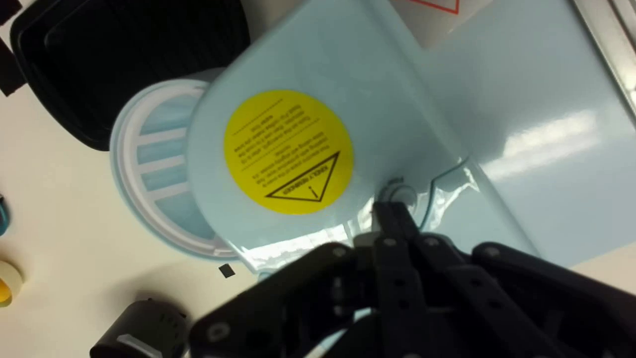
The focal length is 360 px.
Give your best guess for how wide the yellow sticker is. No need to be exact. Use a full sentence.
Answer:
From the image, the width of the yellow sticker is estimated at 6 centimeters.
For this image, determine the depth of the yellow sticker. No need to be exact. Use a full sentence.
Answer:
The yellow sticker has a depth from the camera of 18 centimeters.
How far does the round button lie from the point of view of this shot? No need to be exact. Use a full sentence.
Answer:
The round button appears at a camera distance of 17 centimeters.
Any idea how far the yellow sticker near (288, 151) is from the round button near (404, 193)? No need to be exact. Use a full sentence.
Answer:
The real-world distance between the yellow sticker and the round button is approximately 6 centimeters.
